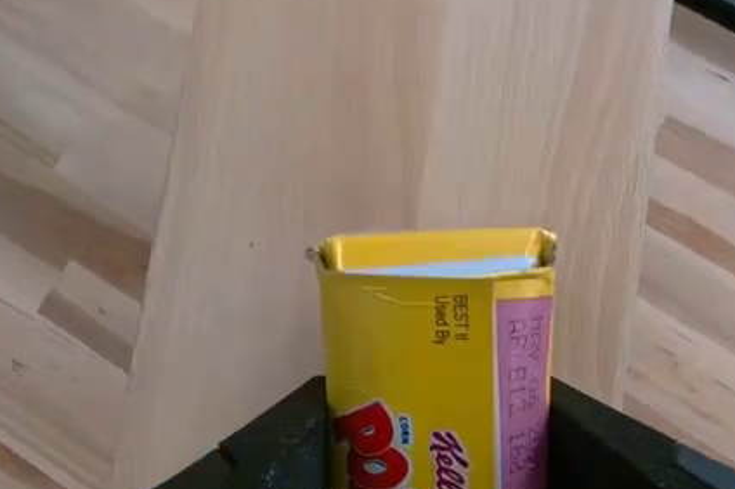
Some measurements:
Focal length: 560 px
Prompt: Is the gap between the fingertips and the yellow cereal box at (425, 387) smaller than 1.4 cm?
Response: no

